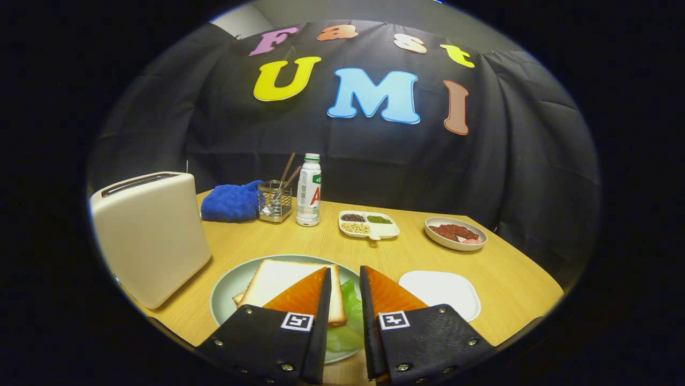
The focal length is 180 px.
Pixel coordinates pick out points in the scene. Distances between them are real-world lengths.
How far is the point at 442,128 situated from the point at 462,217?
445 mm

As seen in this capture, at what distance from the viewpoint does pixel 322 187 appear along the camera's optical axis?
0.67 meters

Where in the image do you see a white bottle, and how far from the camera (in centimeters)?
(309, 190), 42.1 centimeters

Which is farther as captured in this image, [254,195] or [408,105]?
[408,105]

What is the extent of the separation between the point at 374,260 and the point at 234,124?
822mm

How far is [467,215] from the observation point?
2.244ft

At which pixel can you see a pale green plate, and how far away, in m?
(228, 291), 0.161 m

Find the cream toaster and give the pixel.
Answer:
(150,236)

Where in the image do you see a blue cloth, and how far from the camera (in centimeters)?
[231, 202], 39.5 centimeters

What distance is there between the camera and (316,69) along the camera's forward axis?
54.0 centimetres

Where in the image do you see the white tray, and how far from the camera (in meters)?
(443, 291), 0.216 meters

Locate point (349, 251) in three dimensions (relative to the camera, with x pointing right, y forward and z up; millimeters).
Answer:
(5, 348, -122)

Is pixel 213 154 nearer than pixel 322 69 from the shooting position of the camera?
No

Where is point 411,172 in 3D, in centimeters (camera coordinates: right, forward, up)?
(25.0, 64.0, 12.1)

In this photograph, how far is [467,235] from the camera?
0.43m

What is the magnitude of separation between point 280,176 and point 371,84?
1.838 ft

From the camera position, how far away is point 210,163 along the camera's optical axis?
652mm

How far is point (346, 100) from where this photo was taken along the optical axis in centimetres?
57.0

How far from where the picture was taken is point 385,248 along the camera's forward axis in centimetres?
37.4

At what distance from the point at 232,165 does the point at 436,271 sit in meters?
0.85

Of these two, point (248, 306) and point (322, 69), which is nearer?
point (248, 306)

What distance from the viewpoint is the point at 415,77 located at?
51.4 centimetres
